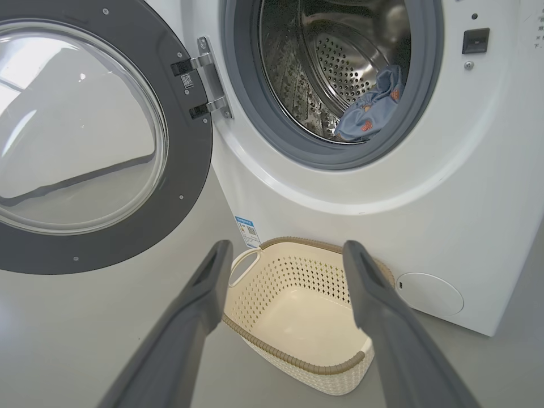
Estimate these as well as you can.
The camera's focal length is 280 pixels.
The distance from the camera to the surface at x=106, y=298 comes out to 76.4 cm.
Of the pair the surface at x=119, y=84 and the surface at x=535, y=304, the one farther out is the surface at x=535, y=304.
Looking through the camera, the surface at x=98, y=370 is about 58.2 cm away.
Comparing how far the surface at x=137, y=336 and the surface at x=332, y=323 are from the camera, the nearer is the surface at x=332, y=323.
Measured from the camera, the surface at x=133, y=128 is 42.9 cm away.
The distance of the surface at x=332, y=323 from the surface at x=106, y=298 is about 61.7 cm.
